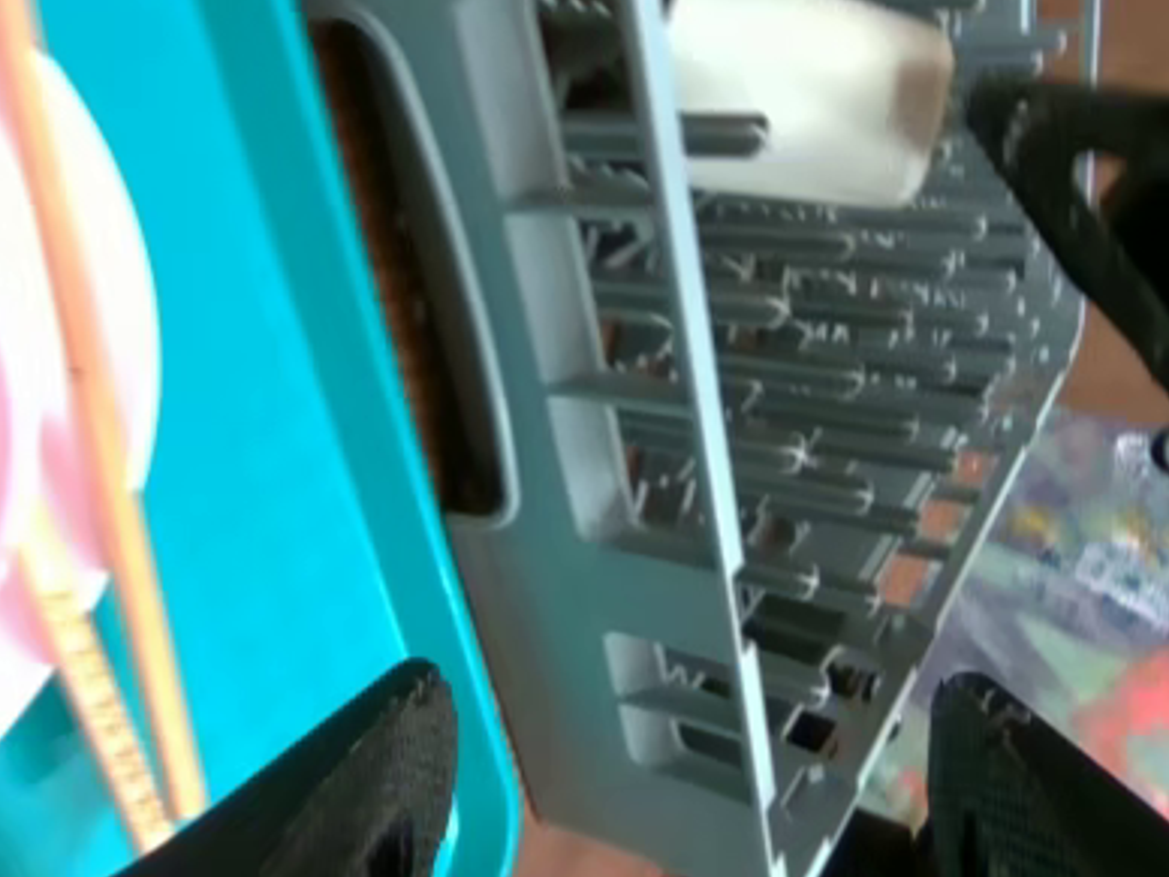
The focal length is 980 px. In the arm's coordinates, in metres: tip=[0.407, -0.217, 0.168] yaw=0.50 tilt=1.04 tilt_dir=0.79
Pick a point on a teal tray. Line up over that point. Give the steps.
Teal tray: pixel (314, 598)
Going straight down, the gripper lands at: (27, 475)
Offset right in the picture ≈ 0.086 m
Offset up in the picture ≈ -0.068 m
Picture right, in the arm's axes = (cos(yaw), sin(yaw)) = (cos(0.50), sin(0.50)) = (0.878, 0.479)
Picture up, in the arm's axes = (-sin(yaw), cos(yaw)) = (-0.479, 0.878)
Move = offset right × picture right + offset up × picture up = 0.086 × (0.878, 0.479) + (-0.068) × (-0.479, 0.878) = (0.108, -0.019) m
Goal = tip + move = (0.407, -0.217) + (0.108, -0.019) = (0.515, -0.236) m
Distance to move = √(0.108² + (-0.019)²) = 0.110 m
Lined up before moving (within 0.02 m)? 0.110 ≥ 0.02, so no
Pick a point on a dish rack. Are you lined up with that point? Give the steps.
Dish rack: pixel (757, 375)
Going straight down, the gripper lands at: (27, 475)
Offset right in the picture ≈ 0.260 m
Offset up in the picture ≈ -0.031 m (measured in the arm's xy plane; from this camera angle, the point appears above the landing spot)
Picture right, in the arm's axes = (cos(yaw), sin(yaw)) = (cos(0.50), sin(0.50)) = (0.878, 0.479)
Picture up, in the arm's axes = (-sin(yaw), cos(yaw)) = (-0.479, 0.878)
Move = offset right × picture right + offset up × picture up = 0.260 × (0.878, 0.479) + (-0.031) × (-0.479, 0.878) = (0.243, 0.097) m
Goal = tip + move = (0.407, -0.217) + (0.243, 0.097) = (0.650, -0.120) m
Distance to move = √(0.243² + 0.097²) = 0.262 m
Lined up (within 0.02 m)? 0.262 ≥ 0.02, so no
